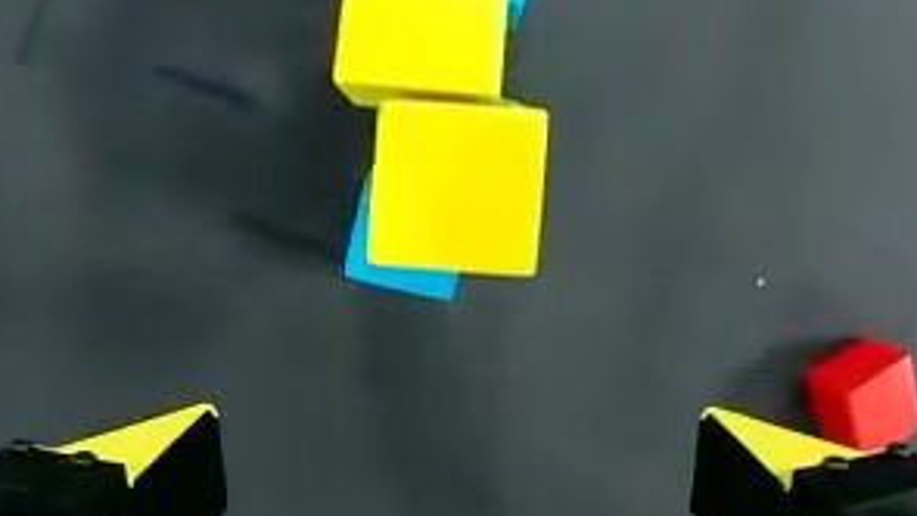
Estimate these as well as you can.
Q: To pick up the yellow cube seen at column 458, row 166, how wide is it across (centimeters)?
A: 3.0 cm
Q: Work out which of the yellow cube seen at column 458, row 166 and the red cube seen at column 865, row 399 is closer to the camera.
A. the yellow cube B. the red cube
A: A
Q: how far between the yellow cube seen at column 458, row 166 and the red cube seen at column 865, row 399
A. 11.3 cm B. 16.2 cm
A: B
